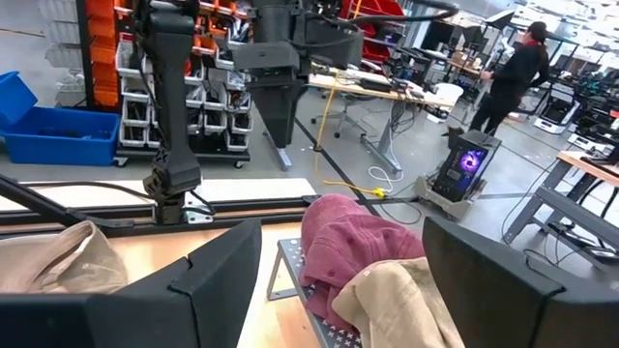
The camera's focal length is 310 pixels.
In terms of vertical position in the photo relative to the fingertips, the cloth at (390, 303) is further down.
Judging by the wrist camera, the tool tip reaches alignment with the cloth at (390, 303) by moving down.
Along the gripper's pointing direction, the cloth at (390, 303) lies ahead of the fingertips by 15.8 centimeters.
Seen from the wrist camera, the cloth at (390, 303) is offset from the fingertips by 7.1 centimeters right.
